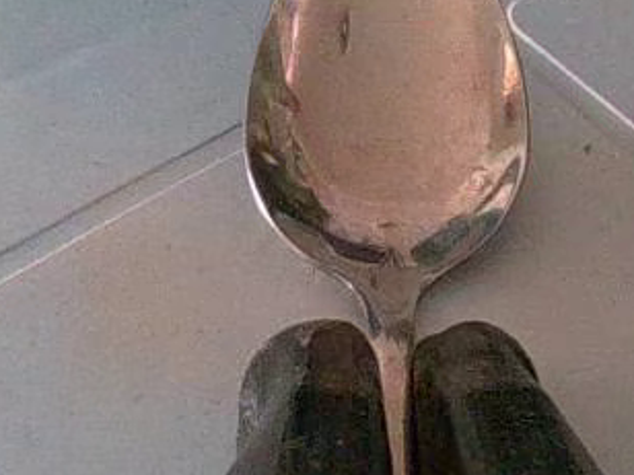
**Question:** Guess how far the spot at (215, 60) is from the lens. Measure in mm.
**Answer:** approximately 157 mm

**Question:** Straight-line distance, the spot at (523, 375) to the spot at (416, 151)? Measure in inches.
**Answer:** approximately 1.9 in

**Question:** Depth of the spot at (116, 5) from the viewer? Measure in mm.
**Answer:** approximately 169 mm

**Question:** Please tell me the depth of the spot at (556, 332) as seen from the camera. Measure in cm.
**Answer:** approximately 12.1 cm

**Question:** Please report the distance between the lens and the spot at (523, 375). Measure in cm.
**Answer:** approximately 8.1 cm

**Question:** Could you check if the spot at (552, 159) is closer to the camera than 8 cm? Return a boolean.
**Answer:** false

